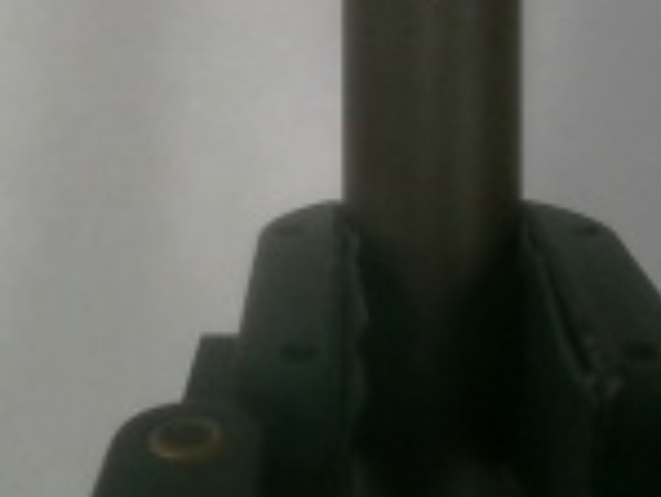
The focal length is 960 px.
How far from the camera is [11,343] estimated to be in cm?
15.9

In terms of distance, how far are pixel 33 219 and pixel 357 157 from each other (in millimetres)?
93

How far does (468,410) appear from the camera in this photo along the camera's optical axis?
0.085m

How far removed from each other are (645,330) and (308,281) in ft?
0.090

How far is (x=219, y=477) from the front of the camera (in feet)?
0.210

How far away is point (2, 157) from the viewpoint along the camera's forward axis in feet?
0.531

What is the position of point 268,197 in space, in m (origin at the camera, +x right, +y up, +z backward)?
(-0.011, 0.009, -0.165)

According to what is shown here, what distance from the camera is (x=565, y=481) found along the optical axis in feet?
0.250

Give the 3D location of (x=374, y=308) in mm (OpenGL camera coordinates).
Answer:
(4, -5, -85)

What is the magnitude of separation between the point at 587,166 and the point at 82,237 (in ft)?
0.292

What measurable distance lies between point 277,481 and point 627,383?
0.086 feet

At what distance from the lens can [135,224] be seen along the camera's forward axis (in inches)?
6.41

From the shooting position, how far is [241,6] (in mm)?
168

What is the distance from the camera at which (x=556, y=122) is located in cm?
17.1

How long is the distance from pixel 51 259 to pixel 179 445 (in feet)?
0.331

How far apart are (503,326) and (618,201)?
0.309 ft

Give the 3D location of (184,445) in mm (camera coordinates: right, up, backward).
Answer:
(-10, -14, -67)

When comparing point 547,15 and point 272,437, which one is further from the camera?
point 547,15

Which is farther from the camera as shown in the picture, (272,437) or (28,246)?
(28,246)

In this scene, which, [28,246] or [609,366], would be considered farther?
[28,246]

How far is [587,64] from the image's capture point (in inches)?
6.81
